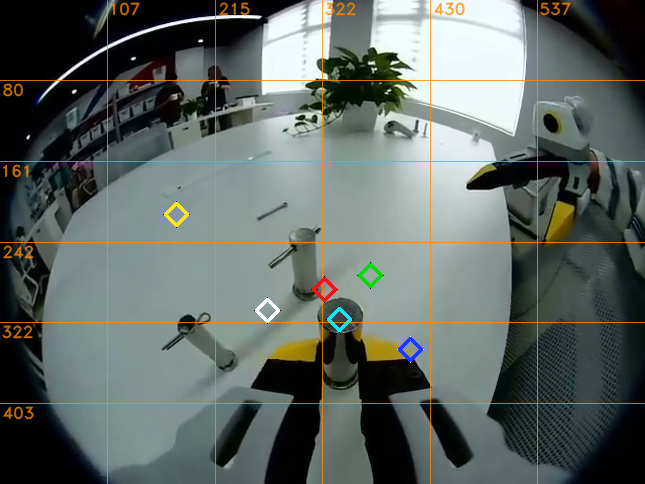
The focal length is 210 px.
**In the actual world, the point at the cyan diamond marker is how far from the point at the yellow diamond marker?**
345 mm

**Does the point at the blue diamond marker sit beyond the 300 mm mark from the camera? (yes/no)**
No

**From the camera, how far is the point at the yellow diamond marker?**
285 mm

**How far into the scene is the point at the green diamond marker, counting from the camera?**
211 mm

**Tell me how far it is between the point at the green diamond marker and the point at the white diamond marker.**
104 mm

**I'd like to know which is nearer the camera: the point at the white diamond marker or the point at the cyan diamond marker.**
The point at the cyan diamond marker

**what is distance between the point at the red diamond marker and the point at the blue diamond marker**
94 mm

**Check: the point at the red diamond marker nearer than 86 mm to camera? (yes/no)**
No

